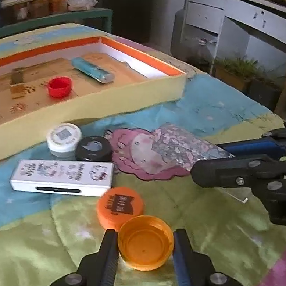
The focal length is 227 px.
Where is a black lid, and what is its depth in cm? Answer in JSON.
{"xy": [93, 149], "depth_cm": 17.3}
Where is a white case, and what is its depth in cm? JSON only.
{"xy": [62, 177], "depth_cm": 15.2}
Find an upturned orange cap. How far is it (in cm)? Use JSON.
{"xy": [146, 243], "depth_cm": 12.2}
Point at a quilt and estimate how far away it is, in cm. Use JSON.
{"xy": [2, 252], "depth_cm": 11.7}
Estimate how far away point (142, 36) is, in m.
2.074
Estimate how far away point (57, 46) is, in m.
0.322
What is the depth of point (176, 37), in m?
1.609
